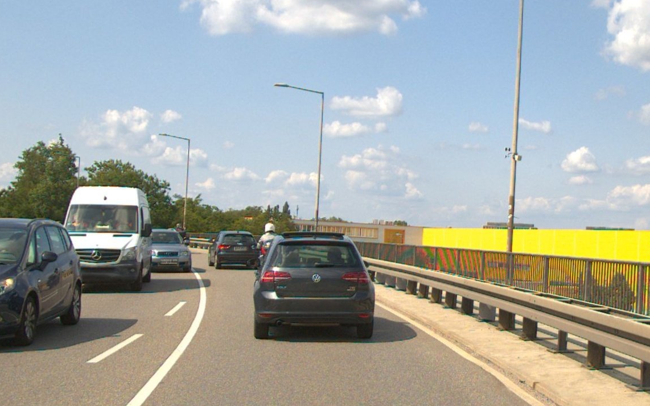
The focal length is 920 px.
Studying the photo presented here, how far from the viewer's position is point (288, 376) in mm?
9687

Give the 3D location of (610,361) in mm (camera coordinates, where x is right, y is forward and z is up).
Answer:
(3071, 9687, -1635)

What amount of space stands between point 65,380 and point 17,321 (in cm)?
302

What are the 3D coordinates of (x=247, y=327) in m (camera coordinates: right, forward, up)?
(-1.23, 14.77, -1.89)

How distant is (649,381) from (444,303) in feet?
32.9

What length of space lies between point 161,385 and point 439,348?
4216mm

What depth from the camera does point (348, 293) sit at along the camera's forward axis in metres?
12.3

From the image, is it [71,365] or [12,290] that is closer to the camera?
[71,365]

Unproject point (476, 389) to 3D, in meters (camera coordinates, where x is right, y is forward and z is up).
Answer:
(1.45, 8.72, -1.71)

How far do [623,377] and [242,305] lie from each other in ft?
36.0

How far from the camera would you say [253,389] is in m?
8.91

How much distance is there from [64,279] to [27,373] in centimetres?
431

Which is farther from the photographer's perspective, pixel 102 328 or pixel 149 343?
pixel 102 328

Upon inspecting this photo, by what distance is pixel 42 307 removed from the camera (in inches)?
510

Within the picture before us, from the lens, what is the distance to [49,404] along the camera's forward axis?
8.24m

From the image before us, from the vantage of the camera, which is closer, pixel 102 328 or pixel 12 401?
pixel 12 401

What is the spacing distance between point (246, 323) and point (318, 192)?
3418 centimetres

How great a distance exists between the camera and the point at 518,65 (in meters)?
23.8

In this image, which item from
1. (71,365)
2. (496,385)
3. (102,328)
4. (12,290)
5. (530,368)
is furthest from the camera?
(102,328)

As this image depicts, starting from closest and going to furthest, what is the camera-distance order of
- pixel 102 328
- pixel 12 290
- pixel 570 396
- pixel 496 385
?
pixel 570 396
pixel 496 385
pixel 12 290
pixel 102 328

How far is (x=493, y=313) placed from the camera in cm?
1482

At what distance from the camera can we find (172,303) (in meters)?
19.1

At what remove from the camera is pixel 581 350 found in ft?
35.4
